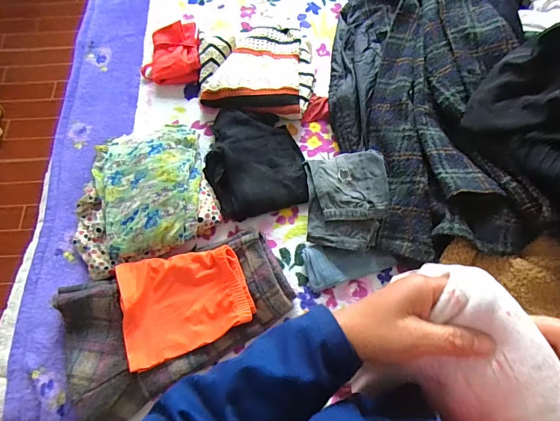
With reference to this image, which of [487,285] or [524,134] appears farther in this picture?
[524,134]

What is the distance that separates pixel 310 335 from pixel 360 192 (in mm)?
413

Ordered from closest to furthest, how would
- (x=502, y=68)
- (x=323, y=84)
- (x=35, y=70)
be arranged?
1. (x=502, y=68)
2. (x=323, y=84)
3. (x=35, y=70)

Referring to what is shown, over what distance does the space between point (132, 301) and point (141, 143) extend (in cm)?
30.4

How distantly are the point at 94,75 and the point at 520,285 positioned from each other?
0.962 m

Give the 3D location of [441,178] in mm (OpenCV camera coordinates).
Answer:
(271, -53, 612)

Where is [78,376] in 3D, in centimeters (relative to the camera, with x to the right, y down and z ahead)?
(-32.1, 26.5, 58.2)

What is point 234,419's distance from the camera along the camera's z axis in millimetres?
259

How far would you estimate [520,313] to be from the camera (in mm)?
257

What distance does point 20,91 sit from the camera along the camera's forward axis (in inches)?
60.63

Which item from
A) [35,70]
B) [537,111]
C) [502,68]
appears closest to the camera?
[537,111]

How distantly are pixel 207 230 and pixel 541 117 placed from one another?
1.945 ft

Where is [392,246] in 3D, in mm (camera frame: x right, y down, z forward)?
(201, 64, 649)

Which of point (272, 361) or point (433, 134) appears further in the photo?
point (433, 134)

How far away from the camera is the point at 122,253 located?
2.099 ft

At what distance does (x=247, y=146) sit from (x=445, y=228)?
0.387m

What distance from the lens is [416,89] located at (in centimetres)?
70.3

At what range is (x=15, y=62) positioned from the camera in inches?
62.39

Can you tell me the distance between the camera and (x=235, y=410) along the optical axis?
0.261 m

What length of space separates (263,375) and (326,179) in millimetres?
466

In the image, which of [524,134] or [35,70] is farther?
[35,70]

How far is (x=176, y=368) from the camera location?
599mm

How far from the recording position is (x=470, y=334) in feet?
0.845
